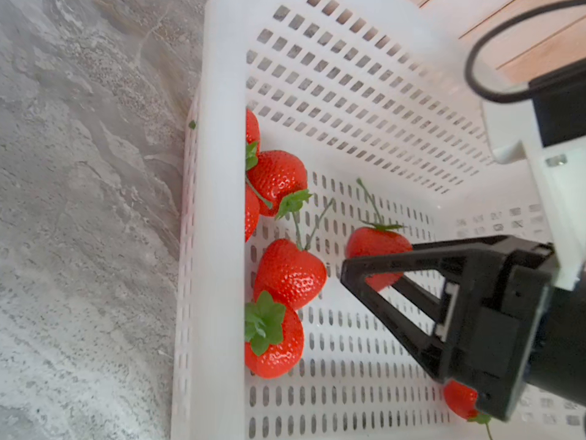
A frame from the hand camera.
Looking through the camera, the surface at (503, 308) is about 18.5 centimeters away.
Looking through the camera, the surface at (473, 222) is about 39.5 centimeters away.
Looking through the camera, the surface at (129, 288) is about 20.2 centimeters away.
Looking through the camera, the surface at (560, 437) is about 32.5 centimeters away.
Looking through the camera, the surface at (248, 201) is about 22.9 centimeters away.
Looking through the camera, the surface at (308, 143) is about 30.2 centimeters away.
